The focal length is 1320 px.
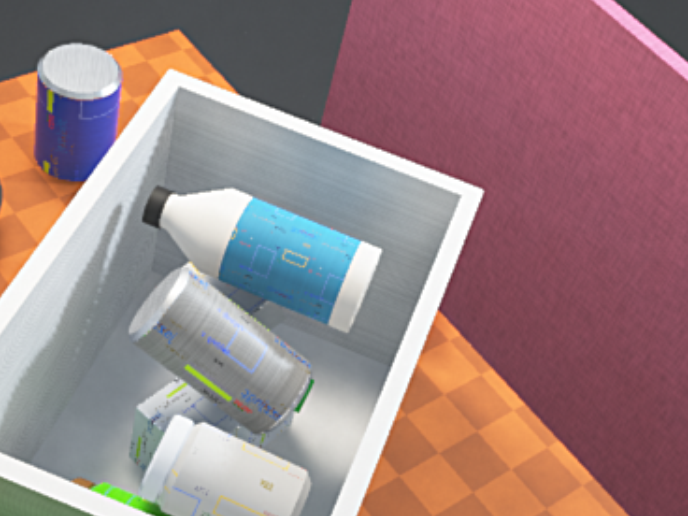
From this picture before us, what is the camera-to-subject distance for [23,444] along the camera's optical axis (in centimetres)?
97.3

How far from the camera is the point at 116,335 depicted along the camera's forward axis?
111.2 cm

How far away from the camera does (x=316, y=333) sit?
1.152m

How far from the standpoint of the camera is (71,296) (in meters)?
0.948

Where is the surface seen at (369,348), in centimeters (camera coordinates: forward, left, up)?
(114.3, -2.2, -7.9)

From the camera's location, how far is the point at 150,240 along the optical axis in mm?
1118

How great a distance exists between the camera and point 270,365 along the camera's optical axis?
928mm

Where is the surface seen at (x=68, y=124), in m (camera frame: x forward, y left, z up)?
(1.167, 0.244, 0.118)

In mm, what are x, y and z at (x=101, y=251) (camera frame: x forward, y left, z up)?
(980, 180, 5)

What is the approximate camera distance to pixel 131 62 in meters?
1.355

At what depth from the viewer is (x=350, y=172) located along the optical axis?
1014mm

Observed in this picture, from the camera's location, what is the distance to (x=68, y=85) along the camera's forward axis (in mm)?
1149
